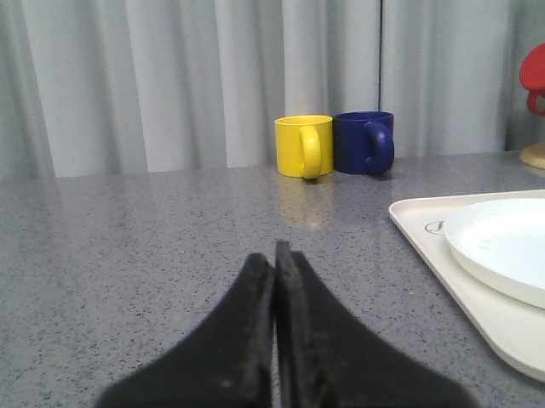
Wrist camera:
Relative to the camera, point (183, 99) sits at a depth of 683 mm.
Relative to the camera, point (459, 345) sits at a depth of 251 mm.
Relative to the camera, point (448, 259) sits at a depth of 349 mm.
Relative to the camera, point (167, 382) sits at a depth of 60 mm.
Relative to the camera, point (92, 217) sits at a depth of 510 mm.
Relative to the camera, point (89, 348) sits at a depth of 270 mm.
